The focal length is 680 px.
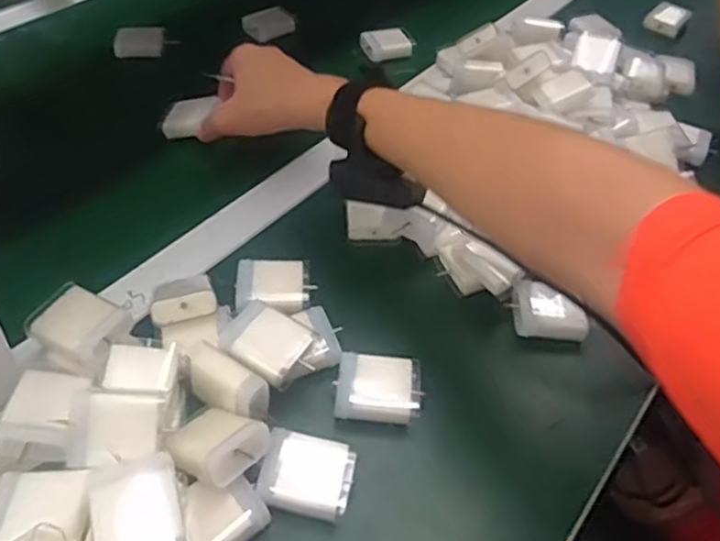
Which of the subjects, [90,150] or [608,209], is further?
[90,150]

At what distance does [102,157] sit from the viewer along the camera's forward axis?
118.0 centimetres

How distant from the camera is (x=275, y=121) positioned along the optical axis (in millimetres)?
514

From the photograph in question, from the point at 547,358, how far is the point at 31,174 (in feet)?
3.088

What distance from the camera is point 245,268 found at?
491 mm

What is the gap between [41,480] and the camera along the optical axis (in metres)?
0.367

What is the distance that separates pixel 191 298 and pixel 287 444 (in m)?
0.114

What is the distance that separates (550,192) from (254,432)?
0.684 ft

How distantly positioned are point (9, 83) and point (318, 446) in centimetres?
94.3

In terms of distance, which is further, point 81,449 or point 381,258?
point 381,258

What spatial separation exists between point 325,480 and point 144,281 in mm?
212

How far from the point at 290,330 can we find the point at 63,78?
89.1 cm

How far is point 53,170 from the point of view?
3.716ft

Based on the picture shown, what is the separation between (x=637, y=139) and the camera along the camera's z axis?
592mm

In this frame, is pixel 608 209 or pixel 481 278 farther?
pixel 481 278

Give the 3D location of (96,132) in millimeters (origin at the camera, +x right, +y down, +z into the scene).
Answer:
(-463, -244, 1166)

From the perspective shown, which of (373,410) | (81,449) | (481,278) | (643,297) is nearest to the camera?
(643,297)

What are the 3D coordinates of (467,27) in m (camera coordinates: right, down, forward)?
(0.311, -0.706, 1.897)

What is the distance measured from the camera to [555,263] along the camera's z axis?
1.220ft

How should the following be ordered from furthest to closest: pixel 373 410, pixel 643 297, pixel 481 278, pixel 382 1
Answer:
pixel 382 1
pixel 481 278
pixel 373 410
pixel 643 297

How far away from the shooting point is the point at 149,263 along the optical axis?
1.714ft

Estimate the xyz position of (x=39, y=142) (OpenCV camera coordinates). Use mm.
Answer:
(-537, -216, 1112)

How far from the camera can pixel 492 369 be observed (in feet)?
1.680
